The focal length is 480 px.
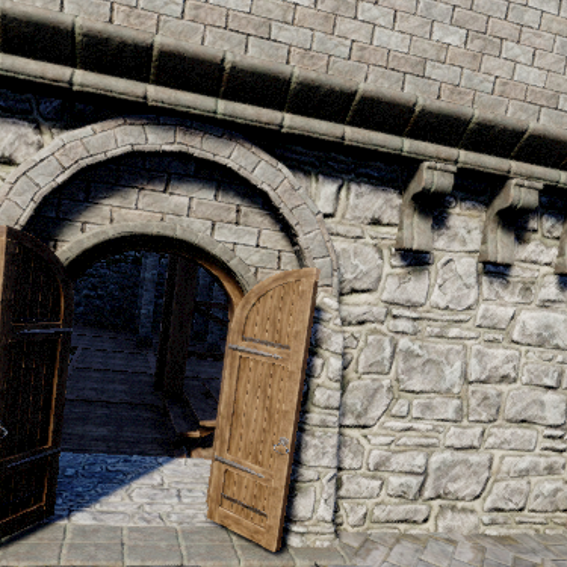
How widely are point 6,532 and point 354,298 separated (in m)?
3.93

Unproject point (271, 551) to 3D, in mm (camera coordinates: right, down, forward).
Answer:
(-126, 2592, 4470)

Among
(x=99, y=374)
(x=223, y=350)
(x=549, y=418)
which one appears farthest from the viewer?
(x=223, y=350)

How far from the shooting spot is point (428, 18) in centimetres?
487

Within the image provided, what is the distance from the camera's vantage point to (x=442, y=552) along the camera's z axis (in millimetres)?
5126

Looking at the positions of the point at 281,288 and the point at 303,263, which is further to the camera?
the point at 303,263

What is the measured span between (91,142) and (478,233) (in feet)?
13.3

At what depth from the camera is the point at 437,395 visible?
5.51 m

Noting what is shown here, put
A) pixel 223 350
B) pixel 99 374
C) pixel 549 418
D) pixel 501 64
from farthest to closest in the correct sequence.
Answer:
1. pixel 223 350
2. pixel 99 374
3. pixel 549 418
4. pixel 501 64

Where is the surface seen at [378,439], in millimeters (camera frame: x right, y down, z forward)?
(1001, 1709, 5287)

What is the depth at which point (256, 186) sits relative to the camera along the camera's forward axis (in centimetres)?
464

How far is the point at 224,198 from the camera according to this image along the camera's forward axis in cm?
474

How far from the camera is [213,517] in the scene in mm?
4665

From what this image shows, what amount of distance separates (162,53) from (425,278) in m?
3.37

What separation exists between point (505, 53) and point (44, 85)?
4247 mm

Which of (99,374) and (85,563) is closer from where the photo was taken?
(85,563)

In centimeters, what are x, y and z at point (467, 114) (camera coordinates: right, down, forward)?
(167, -154, 497)

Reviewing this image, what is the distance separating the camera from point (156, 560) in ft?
13.0

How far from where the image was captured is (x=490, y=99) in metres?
5.12

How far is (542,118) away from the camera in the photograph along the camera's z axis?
17.5 feet

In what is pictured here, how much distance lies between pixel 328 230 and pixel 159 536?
11.3ft

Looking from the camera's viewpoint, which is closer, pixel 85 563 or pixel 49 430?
pixel 85 563

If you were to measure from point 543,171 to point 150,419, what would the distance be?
664 cm
